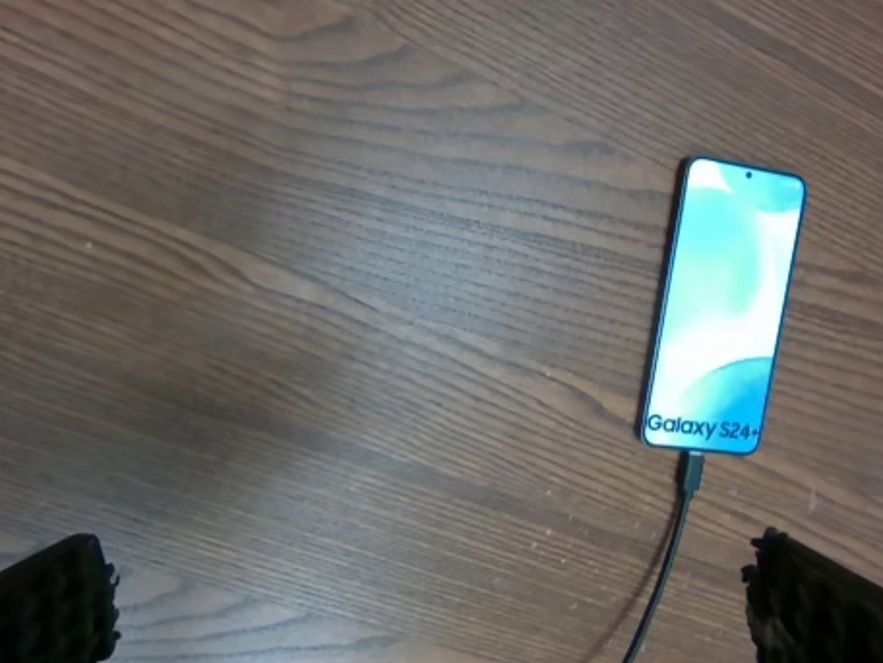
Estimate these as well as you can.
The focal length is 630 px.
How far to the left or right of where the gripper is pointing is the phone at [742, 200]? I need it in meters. right: 0.177
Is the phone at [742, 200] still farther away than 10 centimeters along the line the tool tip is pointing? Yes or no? yes
